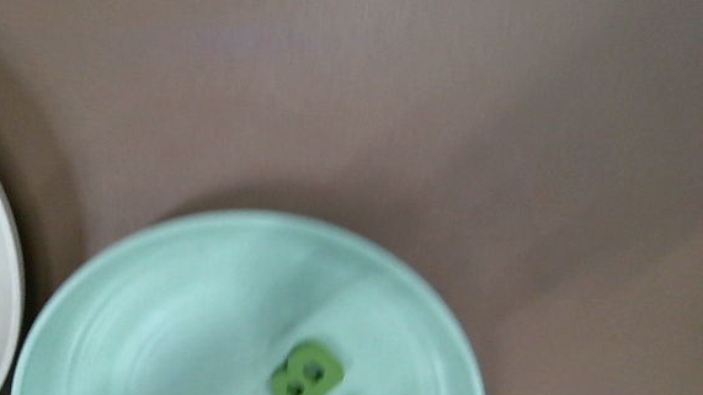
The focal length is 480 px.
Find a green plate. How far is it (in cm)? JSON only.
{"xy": [163, 342], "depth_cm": 21.3}
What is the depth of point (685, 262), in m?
0.21
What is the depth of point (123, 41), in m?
0.18
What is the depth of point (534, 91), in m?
0.19
